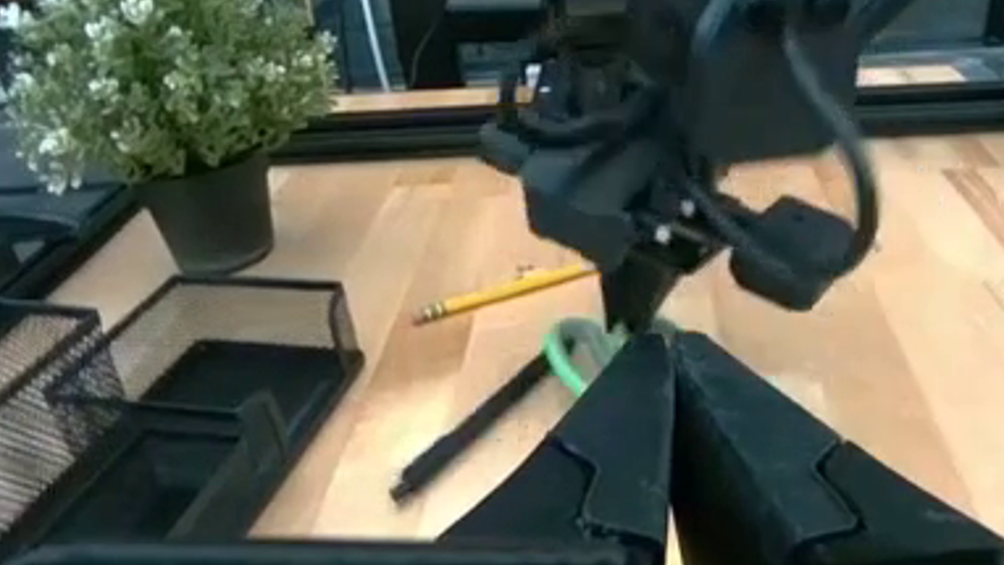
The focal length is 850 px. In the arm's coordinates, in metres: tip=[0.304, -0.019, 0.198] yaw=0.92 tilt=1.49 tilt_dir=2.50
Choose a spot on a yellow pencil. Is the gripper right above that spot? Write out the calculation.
Yellow pencil: pixel (542, 279)
Going straight down, the gripper lands: below the image
Error right in the image ≈ -0.050 m
Error up in the image ≈ 0.373 m
Image right, in the arm's axes = (cos(yaw), sin(yaw)) = (cos(0.92), sin(0.92)) = (0.606, 0.796)
Image up, in the arm's axes = (-sin(yaw), cos(yaw)) = (-0.796, 0.606)
Move = error right × image right + error up × image up = -0.050 × (0.606, 0.796) + 0.373 × (-0.796, 0.606) = (-0.327, 0.186) m
Goal = tip + move = (0.304, -0.019) + (-0.327, 0.186) = (-0.023, 0.167) m
Distance to move = √((-0.327)² + 0.186²) = 0.376 m
Lined up (within 0.02 m)? 0.376 ≥ 0.02, so no
